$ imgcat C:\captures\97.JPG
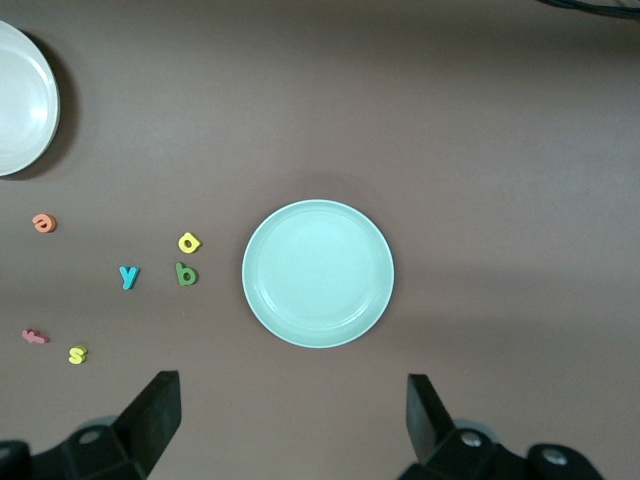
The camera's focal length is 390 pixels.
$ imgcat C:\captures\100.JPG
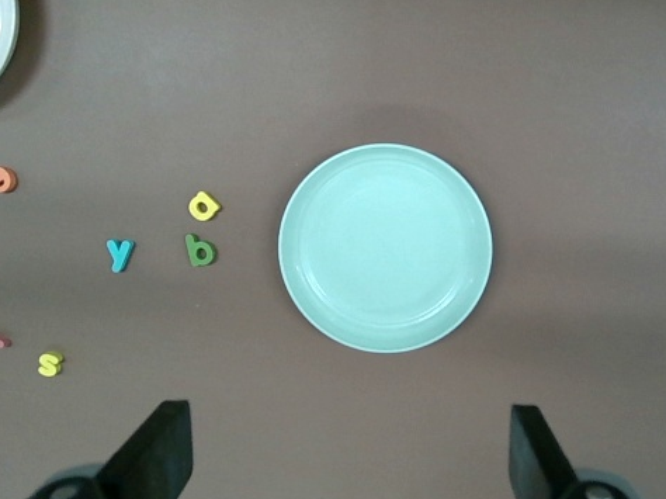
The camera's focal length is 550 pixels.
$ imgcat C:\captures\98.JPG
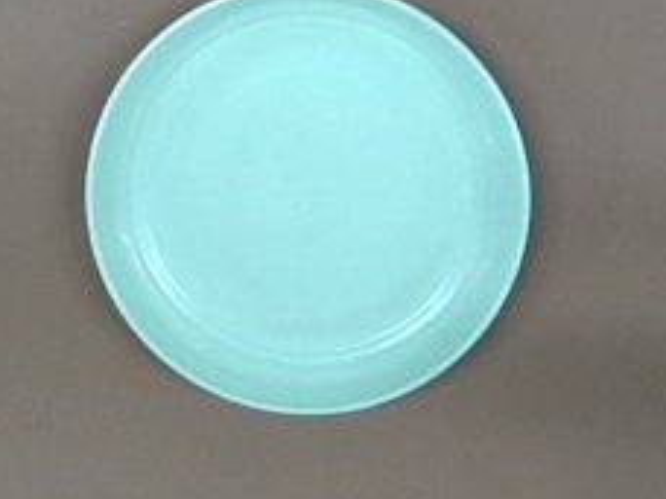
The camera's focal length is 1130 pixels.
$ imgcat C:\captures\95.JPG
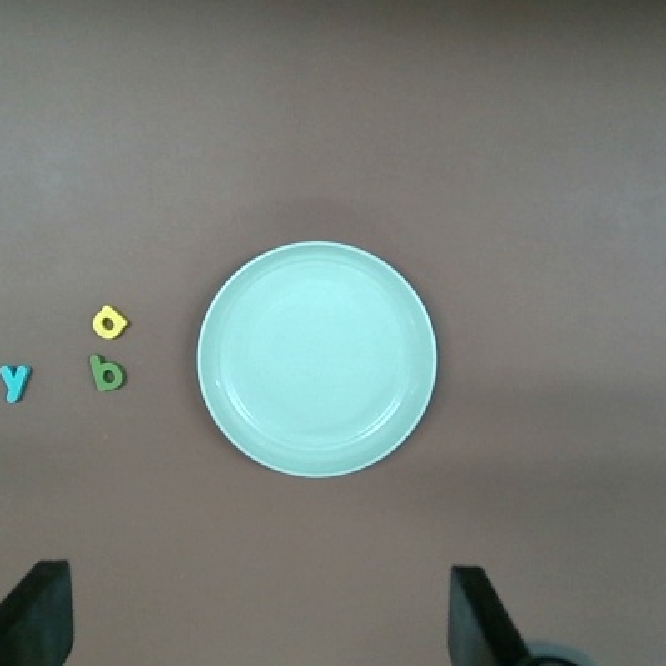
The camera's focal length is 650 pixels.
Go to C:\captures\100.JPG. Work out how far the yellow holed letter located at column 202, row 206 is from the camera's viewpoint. 53.5 cm
